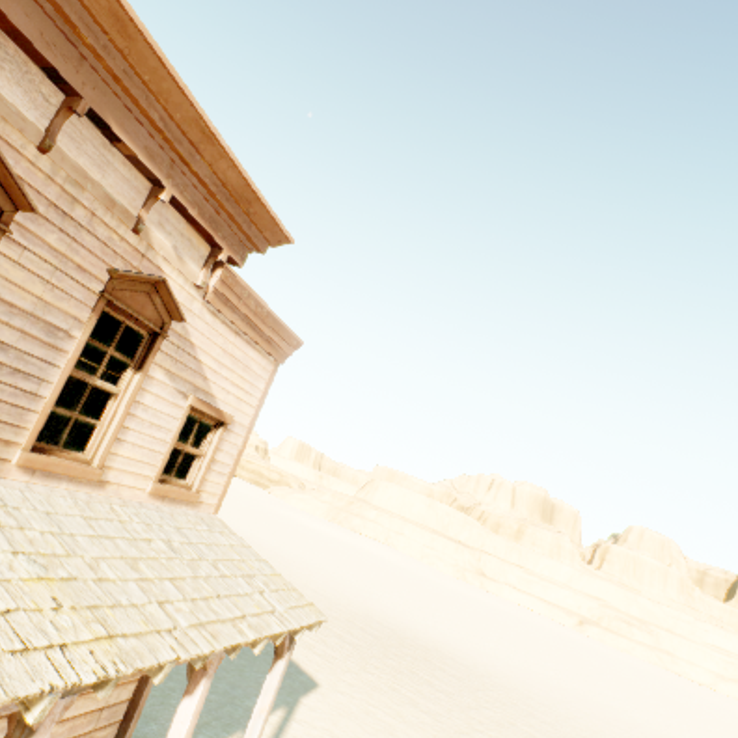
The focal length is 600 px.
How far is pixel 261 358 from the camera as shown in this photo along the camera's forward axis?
950 cm

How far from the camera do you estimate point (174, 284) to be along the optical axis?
22.7 ft

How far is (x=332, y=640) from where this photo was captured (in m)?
23.7

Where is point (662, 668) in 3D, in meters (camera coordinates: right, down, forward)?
(36.97, 37.65, 84.86)

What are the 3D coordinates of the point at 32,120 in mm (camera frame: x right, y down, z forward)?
(-2835, -2095, 4580)

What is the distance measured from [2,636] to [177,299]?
14.0 feet

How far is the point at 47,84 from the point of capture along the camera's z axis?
4.60 metres

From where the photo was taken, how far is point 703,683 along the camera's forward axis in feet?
282

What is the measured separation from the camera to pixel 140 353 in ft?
22.4

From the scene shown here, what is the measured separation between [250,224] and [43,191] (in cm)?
288

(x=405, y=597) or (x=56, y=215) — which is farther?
(x=405, y=597)

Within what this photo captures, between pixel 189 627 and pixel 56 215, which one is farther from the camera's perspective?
pixel 189 627

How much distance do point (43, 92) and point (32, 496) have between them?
3.71 metres

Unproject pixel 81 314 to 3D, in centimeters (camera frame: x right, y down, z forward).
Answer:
(-291, -57, 573)

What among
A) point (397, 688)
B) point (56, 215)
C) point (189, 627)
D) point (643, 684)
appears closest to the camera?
point (56, 215)

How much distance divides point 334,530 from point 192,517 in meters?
74.3

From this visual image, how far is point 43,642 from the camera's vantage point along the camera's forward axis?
12.6ft

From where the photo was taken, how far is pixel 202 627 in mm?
5695

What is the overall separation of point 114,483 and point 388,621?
28958 mm

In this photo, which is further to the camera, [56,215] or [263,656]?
[263,656]

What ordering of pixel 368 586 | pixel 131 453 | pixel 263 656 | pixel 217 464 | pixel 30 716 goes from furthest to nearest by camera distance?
pixel 368 586, pixel 263 656, pixel 217 464, pixel 131 453, pixel 30 716

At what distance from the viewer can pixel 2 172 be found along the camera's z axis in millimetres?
4399

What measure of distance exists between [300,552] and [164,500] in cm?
4092
